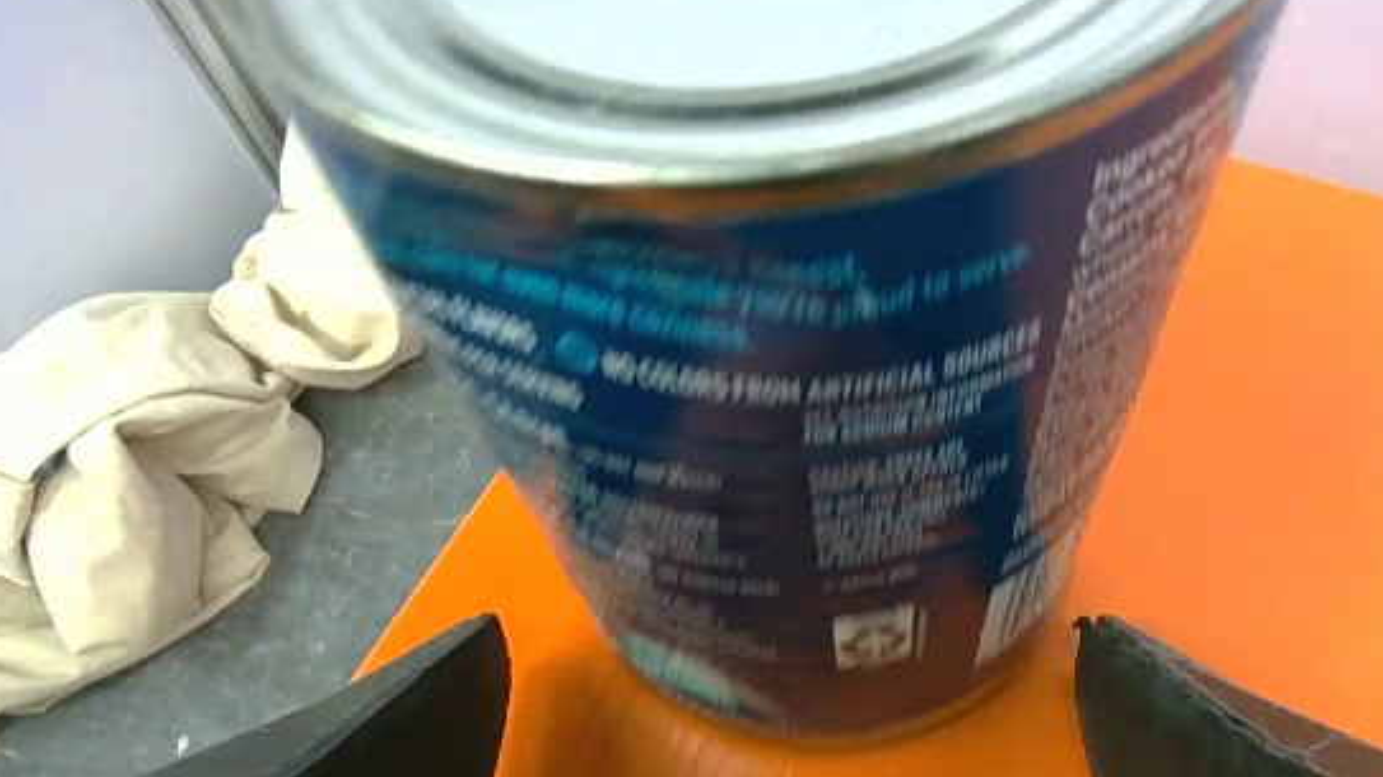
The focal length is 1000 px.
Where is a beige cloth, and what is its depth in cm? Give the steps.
Position in the image: (146, 434)
Edges: (59, 314), (251, 585)
Size in the image = √((251 - 59)² + (585 - 314)²) = 332 px
Physical size ≈ 17.8 cm
Depth = focal length · physical size / size in the image = 1000 · 17.8 / 332 = 53.6 cm
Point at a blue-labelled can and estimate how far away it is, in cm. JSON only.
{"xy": [785, 230], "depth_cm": 6.3}
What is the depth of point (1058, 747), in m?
0.149
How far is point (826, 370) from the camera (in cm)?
7.5
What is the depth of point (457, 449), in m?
0.616
